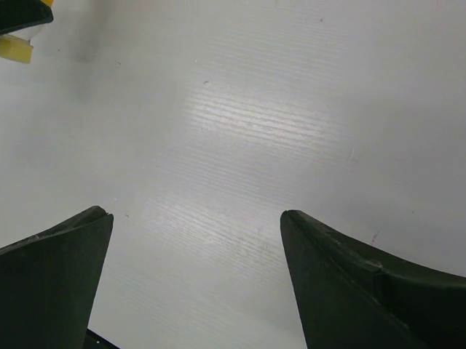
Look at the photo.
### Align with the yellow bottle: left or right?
left

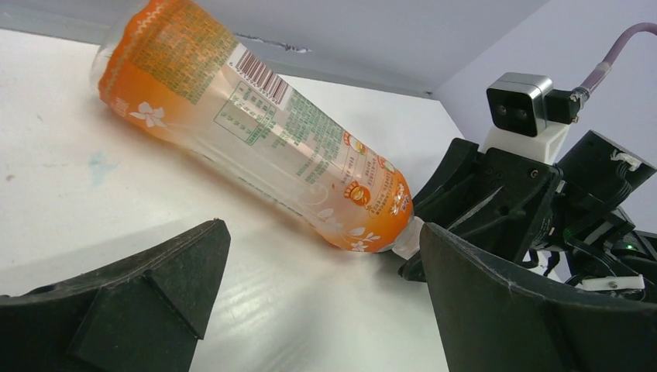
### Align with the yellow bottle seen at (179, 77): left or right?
left

